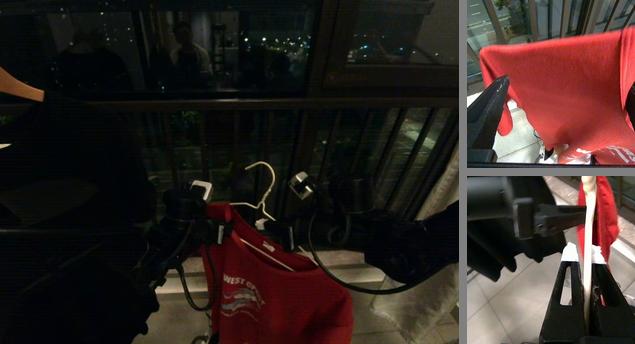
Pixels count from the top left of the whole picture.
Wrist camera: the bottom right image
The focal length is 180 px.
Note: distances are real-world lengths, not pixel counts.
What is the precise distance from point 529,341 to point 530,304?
227mm

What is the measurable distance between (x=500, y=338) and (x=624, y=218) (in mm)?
1049

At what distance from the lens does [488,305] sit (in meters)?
1.339

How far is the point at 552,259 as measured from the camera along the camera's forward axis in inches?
52.01

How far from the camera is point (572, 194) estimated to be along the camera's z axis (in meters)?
1.135

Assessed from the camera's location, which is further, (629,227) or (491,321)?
(491,321)

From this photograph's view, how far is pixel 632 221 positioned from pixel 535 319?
0.819m

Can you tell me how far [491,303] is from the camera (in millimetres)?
1341

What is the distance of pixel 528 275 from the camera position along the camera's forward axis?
1.330 m

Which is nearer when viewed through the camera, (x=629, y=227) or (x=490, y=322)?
(x=629, y=227)

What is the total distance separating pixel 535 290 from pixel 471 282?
22.99 inches

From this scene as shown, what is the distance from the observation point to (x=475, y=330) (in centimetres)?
128.4

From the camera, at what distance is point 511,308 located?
125.9 cm

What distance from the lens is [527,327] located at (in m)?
1.154

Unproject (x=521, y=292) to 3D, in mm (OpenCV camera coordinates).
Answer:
(-203, 226, 1290)

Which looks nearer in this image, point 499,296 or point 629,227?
point 629,227

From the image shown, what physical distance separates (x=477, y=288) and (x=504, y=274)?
0.247 metres

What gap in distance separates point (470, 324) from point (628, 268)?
1151mm

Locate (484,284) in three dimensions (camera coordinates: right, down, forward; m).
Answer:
(-0.517, 0.193, 1.445)

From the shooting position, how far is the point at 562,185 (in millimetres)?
1207

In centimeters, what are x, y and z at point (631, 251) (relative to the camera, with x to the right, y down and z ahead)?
(45.8, -5.0, 98.9)
